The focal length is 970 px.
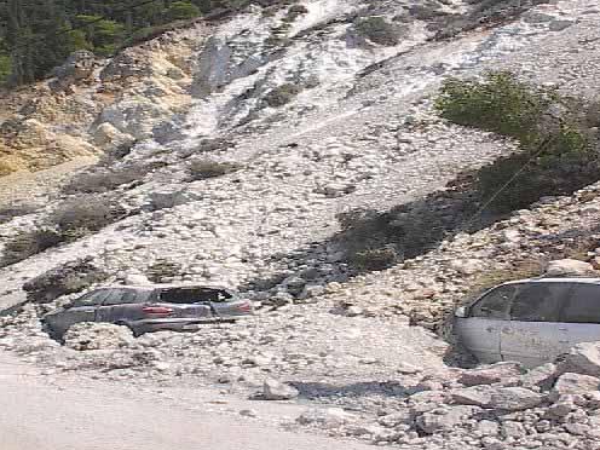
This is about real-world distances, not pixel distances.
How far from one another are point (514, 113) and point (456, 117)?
1086 millimetres

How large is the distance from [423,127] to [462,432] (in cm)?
1746

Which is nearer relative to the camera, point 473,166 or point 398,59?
point 473,166

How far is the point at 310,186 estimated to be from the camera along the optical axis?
23011mm

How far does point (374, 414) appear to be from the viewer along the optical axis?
31.3ft

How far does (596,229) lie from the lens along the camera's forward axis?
14967 millimetres

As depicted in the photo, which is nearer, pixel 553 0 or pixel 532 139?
pixel 532 139

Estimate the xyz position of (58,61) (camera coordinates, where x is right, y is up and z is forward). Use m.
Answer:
(-12.81, 8.70, 50.53)

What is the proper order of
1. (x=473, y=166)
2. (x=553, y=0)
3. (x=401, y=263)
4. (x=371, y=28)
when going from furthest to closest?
1. (x=371, y=28)
2. (x=553, y=0)
3. (x=473, y=166)
4. (x=401, y=263)

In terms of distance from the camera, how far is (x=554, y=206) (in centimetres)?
1659

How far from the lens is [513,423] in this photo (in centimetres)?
802

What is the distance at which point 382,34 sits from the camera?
39.1 m

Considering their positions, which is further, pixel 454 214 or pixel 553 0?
pixel 553 0

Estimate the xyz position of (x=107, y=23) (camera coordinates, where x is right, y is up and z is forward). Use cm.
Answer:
(-1334, 1393, 6589)

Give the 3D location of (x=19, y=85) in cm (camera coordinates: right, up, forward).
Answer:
(-1387, 692, 4710)

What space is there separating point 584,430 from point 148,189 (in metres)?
21.9

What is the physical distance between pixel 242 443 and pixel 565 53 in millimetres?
21485

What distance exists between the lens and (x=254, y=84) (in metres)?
38.4

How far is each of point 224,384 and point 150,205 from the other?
1356cm

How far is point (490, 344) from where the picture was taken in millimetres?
11589

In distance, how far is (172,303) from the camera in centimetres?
1578

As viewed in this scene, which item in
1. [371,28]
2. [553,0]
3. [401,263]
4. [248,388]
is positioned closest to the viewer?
[248,388]

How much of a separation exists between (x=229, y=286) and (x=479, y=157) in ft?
22.8
